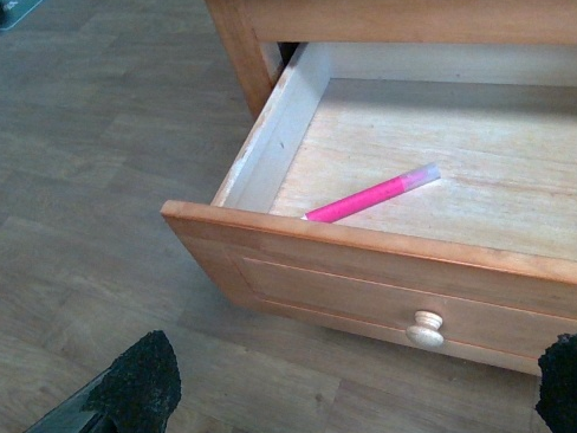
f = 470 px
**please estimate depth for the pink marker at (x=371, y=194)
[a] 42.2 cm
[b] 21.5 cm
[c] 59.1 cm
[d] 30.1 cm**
a

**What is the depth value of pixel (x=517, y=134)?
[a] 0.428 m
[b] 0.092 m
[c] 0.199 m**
a

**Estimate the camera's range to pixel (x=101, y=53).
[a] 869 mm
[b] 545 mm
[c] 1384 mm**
c

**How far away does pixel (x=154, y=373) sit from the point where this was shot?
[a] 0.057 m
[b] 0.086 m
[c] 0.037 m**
b

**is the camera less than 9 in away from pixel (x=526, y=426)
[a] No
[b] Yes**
a

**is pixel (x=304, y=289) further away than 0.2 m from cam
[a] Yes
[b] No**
a

